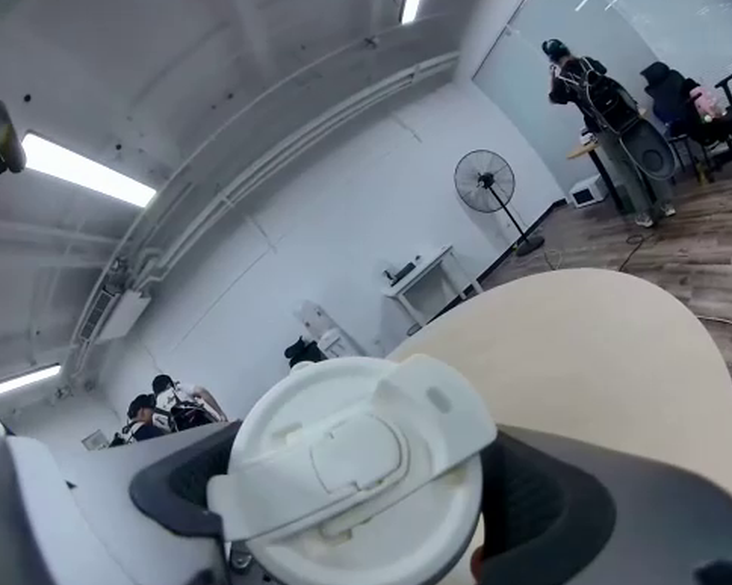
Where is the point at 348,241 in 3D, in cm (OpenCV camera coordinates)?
(-20.1, -60.6, 266.4)

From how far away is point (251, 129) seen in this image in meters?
2.132

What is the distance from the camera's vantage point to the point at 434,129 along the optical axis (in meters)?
2.716

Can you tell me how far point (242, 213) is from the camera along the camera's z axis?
2.557 meters

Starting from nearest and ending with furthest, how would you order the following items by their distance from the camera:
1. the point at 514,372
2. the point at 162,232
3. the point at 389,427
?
the point at 389,427 → the point at 514,372 → the point at 162,232

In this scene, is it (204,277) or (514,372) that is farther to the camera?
(204,277)

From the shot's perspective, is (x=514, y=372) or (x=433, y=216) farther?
(x=433, y=216)

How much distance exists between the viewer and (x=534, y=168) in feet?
8.987

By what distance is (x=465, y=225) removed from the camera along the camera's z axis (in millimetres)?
2749

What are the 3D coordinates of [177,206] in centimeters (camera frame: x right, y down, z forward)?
(-210.7, -102.3, 207.6)

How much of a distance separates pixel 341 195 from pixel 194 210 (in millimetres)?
1803

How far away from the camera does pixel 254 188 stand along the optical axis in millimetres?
2323

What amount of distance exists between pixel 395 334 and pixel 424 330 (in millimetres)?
1846

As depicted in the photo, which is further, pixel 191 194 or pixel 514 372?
pixel 191 194

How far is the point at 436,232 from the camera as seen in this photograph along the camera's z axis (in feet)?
8.952

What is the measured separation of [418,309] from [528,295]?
2.123 meters

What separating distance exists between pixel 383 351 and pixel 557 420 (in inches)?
97.99

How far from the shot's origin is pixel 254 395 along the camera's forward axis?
100.88 inches

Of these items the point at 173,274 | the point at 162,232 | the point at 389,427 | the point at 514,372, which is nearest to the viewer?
the point at 389,427

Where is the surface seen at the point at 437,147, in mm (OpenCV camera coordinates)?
(946, -1913, 2720)

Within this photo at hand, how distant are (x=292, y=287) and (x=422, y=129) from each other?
2673 millimetres

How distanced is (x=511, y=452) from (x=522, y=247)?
321.3 centimetres

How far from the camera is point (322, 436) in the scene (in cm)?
6.6
